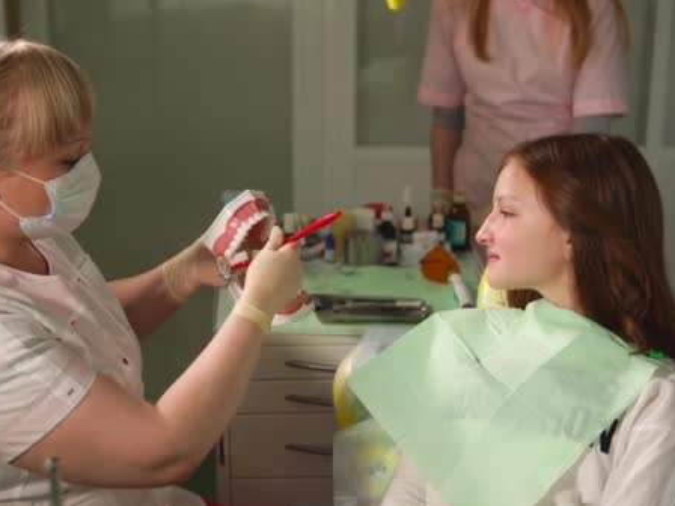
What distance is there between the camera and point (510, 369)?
1.50 meters

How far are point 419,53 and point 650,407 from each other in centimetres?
172

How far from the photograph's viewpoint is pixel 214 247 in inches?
66.6

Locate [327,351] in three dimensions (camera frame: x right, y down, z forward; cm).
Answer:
(-2, 18, 192)

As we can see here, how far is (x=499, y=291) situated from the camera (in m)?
1.70

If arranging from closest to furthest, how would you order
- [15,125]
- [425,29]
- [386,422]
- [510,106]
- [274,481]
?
[15,125], [386,422], [274,481], [510,106], [425,29]

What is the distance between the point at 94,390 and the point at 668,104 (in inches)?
84.3

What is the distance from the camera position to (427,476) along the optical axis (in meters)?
1.42

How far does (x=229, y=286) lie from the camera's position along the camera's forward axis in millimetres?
1668

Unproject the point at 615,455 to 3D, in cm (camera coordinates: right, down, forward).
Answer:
(35, 26, 132)

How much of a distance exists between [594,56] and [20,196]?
140 cm

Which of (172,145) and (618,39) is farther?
(172,145)

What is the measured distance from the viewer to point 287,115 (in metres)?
2.90

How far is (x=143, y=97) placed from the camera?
9.44ft

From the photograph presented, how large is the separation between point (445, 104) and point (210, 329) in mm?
1083

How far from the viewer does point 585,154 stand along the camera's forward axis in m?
1.42

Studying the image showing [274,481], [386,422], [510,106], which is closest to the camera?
[386,422]

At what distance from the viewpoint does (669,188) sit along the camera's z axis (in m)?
2.93

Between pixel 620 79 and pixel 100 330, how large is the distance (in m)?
1.36

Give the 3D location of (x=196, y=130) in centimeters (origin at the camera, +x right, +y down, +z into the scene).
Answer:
(-40, -35, 291)

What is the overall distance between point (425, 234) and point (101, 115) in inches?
42.7

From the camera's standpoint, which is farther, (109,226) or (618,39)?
(109,226)

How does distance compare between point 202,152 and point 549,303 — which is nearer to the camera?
point 549,303
